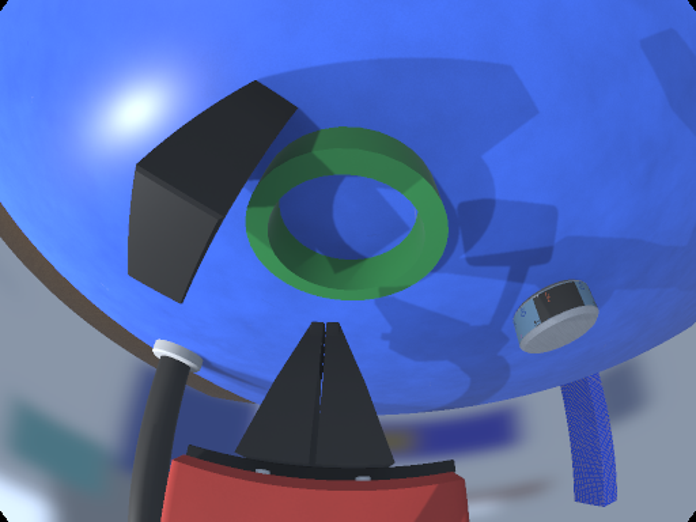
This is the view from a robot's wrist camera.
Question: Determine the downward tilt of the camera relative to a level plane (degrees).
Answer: 41 degrees

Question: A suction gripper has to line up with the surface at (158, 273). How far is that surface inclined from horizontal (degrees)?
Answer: 0 degrees

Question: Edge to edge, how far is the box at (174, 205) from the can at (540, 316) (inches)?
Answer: 8.7 inches

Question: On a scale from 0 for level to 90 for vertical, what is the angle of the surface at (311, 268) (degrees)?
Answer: 90 degrees

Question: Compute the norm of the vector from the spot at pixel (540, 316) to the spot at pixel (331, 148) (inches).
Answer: 8.0 inches

